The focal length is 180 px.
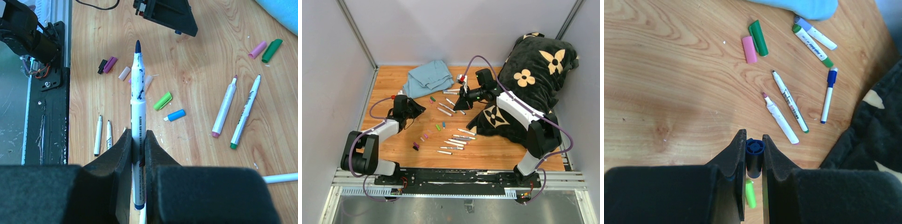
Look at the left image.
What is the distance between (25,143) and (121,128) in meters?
0.261

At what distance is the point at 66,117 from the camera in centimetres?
42.1

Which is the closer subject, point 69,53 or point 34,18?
point 34,18

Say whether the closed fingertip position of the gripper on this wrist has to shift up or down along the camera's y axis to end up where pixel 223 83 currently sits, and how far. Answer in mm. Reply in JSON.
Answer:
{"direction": "up", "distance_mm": 68}

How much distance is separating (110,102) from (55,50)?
214 mm

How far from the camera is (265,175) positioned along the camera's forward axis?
10.38 inches

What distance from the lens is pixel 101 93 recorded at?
40.2 cm

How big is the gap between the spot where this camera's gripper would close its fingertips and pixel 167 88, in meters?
0.216

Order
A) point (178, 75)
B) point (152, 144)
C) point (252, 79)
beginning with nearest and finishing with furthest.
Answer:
point (152, 144), point (252, 79), point (178, 75)

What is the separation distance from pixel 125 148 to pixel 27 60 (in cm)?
55.5

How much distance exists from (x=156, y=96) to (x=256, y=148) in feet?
0.625

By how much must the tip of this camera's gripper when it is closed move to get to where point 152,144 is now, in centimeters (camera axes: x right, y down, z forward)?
(0.9, 0.0, -4.1)

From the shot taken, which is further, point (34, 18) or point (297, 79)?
point (34, 18)

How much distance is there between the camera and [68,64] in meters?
0.461

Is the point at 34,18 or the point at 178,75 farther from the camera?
the point at 34,18

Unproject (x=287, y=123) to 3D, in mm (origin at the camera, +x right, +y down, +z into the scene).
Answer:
(211, 19, 271)

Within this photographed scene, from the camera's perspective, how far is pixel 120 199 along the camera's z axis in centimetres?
6.2

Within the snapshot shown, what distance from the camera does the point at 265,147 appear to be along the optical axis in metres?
0.273

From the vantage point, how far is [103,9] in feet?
1.529

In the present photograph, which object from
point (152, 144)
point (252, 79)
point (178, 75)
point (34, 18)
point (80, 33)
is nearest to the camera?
point (152, 144)

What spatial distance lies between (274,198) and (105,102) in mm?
336

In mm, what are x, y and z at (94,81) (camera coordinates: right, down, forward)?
(-123, -68, 417)

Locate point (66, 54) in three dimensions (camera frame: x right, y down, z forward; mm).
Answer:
(-211, -145, 468)

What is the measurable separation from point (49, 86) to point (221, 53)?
40.0 centimetres

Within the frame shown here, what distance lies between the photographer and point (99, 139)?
368 millimetres

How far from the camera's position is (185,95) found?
0.335 meters

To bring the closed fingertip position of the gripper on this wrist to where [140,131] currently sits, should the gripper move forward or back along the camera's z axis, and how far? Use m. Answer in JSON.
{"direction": "back", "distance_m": 0.029}
